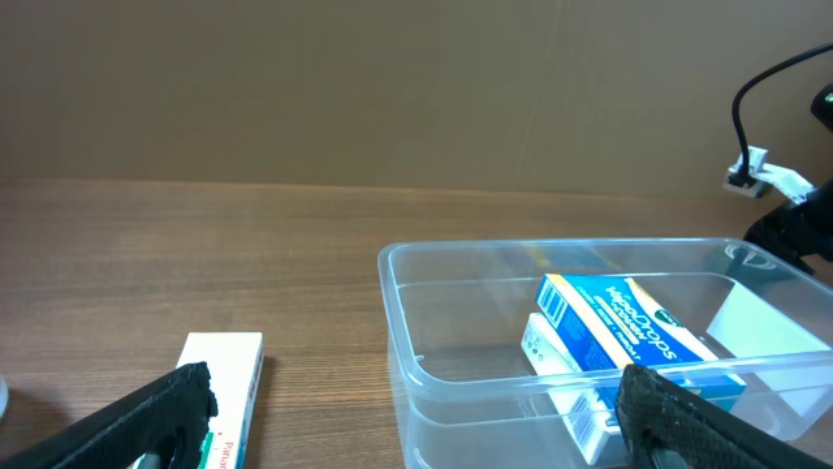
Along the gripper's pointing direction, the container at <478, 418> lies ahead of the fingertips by 78 mm.
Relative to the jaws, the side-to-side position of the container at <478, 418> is 31 mm to the right.
